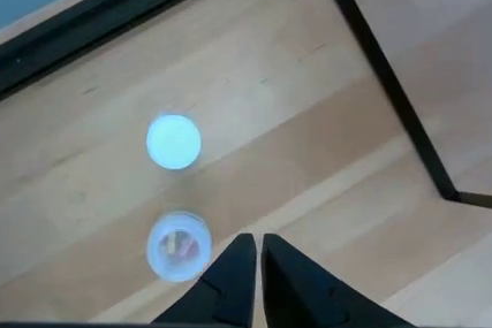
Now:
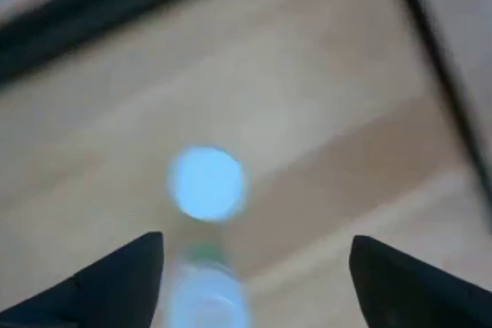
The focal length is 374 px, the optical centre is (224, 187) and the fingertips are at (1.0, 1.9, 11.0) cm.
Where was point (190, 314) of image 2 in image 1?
[167, 246]
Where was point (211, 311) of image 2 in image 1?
[184, 242]
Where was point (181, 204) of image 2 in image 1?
[157, 159]
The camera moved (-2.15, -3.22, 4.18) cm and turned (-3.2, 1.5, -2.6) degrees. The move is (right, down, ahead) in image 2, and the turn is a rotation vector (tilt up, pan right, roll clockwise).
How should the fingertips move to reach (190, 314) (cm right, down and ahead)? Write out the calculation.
Match in image 1: (167, 246)
Lens distortion: small
Without the rotation = (167, 246) rotated by (3.2, -1.5, 2.6) degrees = (155, 222)
Disparity in y = 222 - 314 = -92 px
Pixels from centre = 222 - 187 = 35 px
Depth = (focal length * move down - pixels from centre * move ahead) / disparity = (374 * (-3.22) - 35 * 4.18) / (-92) = (-1204.28 - 146.3) / (-92) = -1350.58 / (-92) = 14.7 cm
Right of the camera = (x - centre x) * depth / focal length = (190 - 224) * 14.7 / 374 = -1.3 cm
Down from the camera = (y - centre y) * depth / focal length = (314 - 187) * 14.7 / 374 = 5.0 cm
From the fingertips = (right, down, depth) - fingertips = (-1.3, 5.0, 14.7) - (1.0, 1.9, 11.0) = (-2.3, 3.1, 3.7) cm
Would the fingertips close on that exact spot? no
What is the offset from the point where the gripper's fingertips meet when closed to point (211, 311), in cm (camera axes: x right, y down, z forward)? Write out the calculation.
Match in image 1: (184, 242)
Lens distortion: small
Without the rotation = (184, 242) rotated by (3.2, -1.5, 2.6) degrees = (172, 219)
Disparity in y = 219 - 311 = -92 px
Pixels from centre = 219 - 187 = 32 px
Depth = (focal length * move down - pixels from centre * move ahead) / disparity = (374 * (-3.22) - 32 * 4.18) / (-92) = (-1204.28 - 133.76) / (-92) = -1338.04 / (-92) = 14.5 cm
Right of the camera = (x - centre x) * depth / focal length = (211 - 224) * 14.5 / 374 = -0.5 cm
Down from the camera = (y - centre y) * depth / focal length = (311 - 187) * 14.5 / 374 = 4.8 cm
From the fingertips = (right, down, depth) - fingertips = (-0.5, 4.8, 14.5) - (1.0, 1.9, 11.0) = (-1.5, 2.9, 3.5) cm
Would the fingertips close on that exact spot? no
